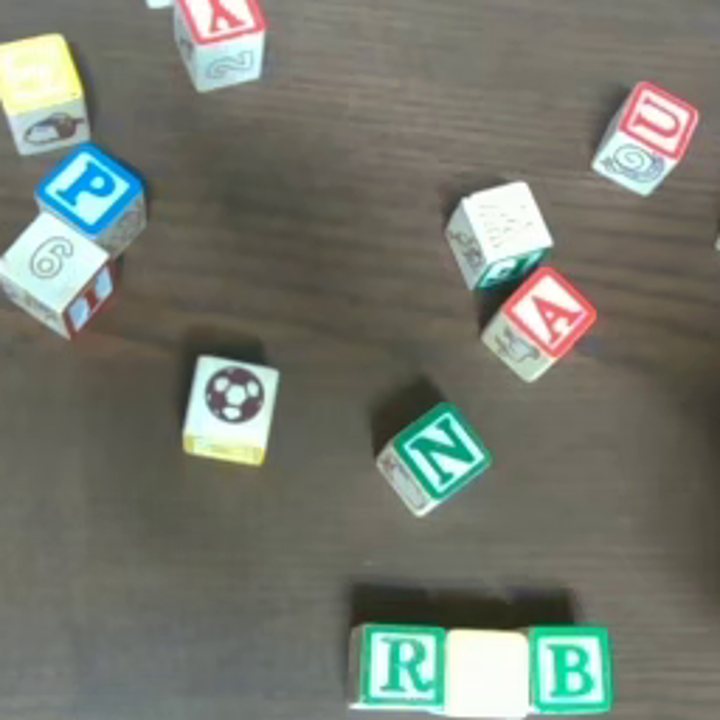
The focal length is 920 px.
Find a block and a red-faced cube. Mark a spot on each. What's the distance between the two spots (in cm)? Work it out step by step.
Block: pixel (232, 397), depth ≈ 32.8 cm
Red-faced cube: pixel (547, 316), depth ≈ 35.7 cm
Offset across the image ≈ 12.4 cm
Depth offset = 35.7 - 32.8 = 2.9 cm
Total distance = √(offset across the image² + depth offset²) = √(12.4² + 2.9²) = 12.7 cm
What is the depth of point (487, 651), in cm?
32.2
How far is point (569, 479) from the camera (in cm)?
37.5
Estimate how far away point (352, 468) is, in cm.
36.2
